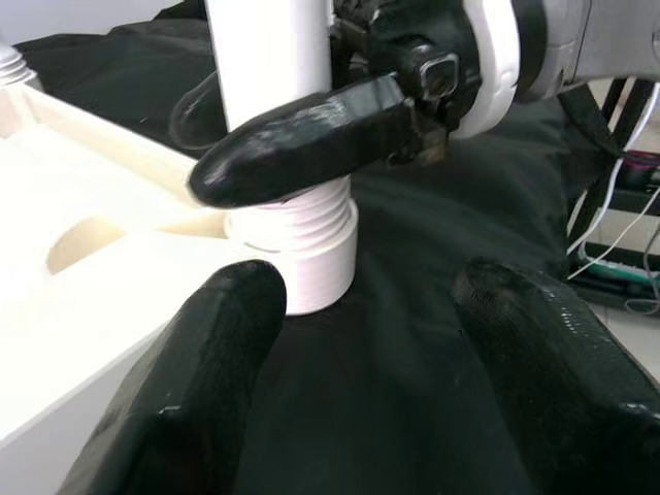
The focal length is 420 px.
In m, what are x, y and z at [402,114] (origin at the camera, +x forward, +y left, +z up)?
(0.123, -0.021, 0.039)

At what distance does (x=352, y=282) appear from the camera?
21.9cm

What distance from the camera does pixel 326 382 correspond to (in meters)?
0.177

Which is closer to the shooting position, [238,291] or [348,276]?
[238,291]

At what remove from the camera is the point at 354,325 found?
0.199 meters

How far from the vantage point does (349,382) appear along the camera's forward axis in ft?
0.580

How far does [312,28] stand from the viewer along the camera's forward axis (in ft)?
0.430

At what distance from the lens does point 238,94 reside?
138 millimetres

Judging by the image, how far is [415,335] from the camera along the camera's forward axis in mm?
194

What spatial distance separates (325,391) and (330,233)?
0.217 feet

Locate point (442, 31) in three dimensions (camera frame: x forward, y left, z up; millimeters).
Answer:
(122, -32, 63)

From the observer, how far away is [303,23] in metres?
0.129

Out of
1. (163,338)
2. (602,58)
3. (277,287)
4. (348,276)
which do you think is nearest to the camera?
(163,338)

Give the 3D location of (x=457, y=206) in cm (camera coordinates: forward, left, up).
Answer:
(27.6, -8.2, 2.7)

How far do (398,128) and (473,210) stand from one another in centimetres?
16.6

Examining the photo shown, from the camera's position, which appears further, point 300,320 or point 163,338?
point 300,320

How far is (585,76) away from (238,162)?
11.8 cm

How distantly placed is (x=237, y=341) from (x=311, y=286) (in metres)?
0.118

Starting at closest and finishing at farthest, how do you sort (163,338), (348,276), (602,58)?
(163,338) → (602,58) → (348,276)

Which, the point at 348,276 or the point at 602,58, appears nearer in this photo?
the point at 602,58

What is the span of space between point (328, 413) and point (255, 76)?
127mm

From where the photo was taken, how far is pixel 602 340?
0.205 feet
